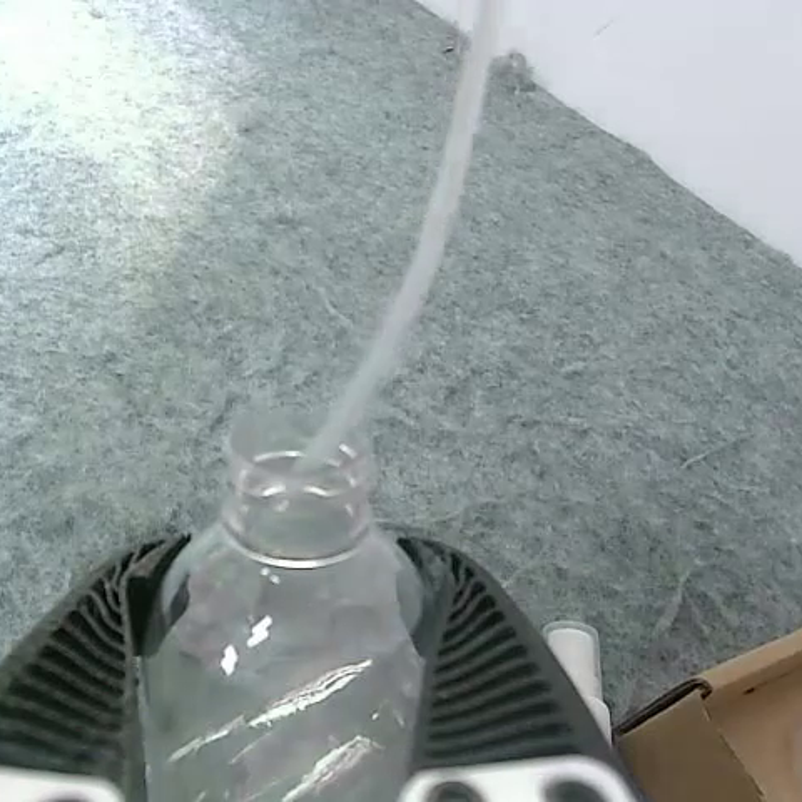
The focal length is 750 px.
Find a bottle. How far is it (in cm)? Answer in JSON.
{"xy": [284, 667], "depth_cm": 10.8}
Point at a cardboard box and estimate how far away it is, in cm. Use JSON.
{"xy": [752, 730], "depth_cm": 25.0}
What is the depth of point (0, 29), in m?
0.44
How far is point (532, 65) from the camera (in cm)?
50.7
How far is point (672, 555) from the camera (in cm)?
28.7
